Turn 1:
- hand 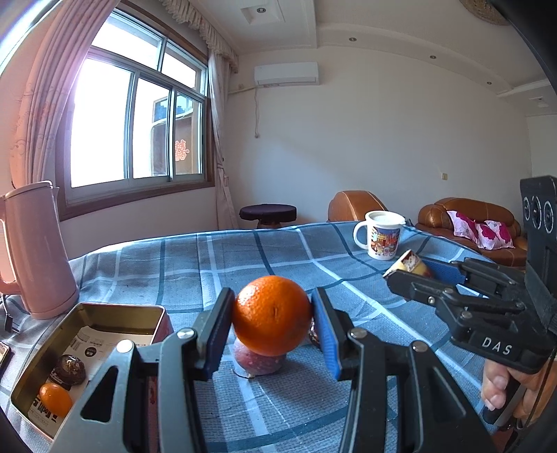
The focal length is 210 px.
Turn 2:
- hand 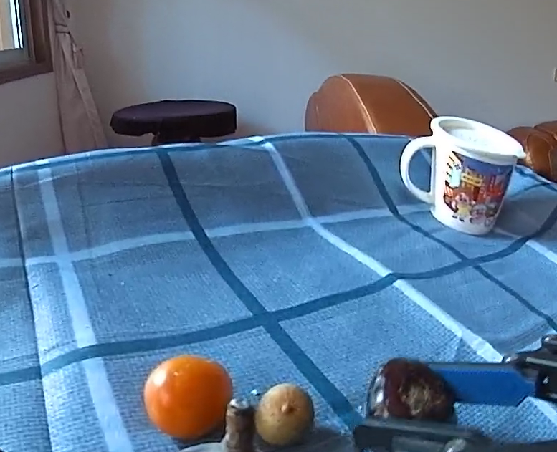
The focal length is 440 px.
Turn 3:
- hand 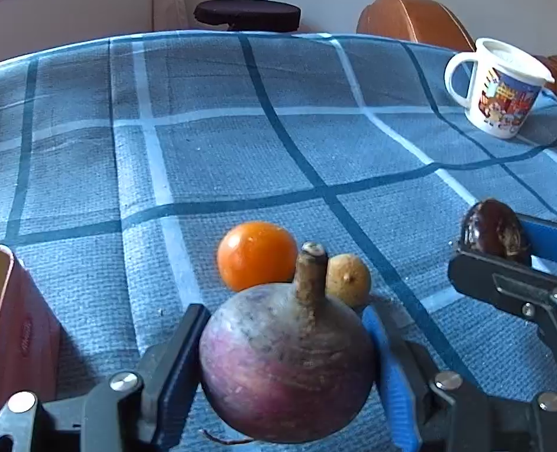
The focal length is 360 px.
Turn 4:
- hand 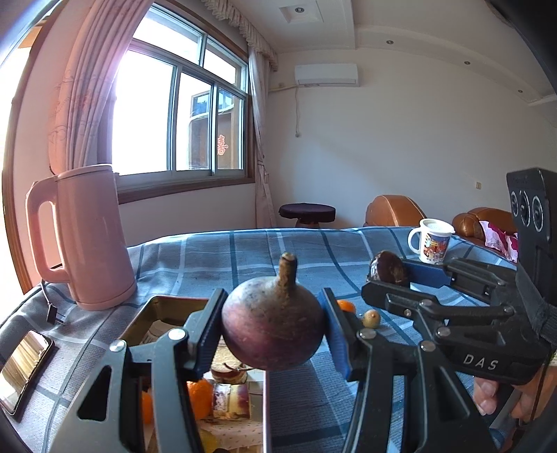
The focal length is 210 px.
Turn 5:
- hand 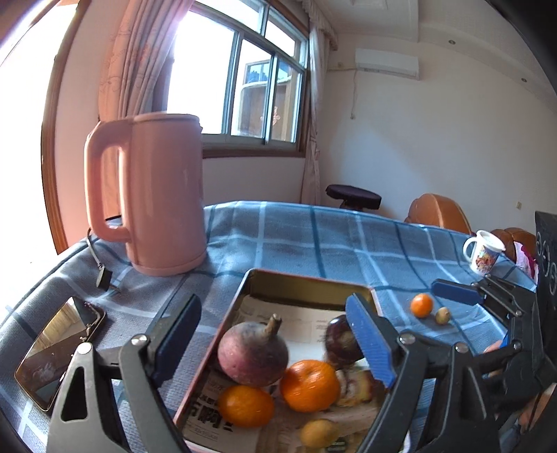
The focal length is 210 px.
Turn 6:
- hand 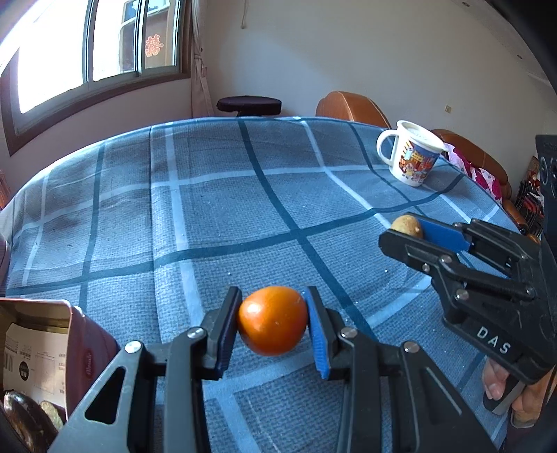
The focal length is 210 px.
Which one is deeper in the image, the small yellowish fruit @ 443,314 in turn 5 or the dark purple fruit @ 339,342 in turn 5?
the small yellowish fruit
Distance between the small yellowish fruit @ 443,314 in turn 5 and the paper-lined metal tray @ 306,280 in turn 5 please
215 mm
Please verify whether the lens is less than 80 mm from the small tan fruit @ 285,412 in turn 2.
no
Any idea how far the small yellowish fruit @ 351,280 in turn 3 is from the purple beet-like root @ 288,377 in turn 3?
87 mm
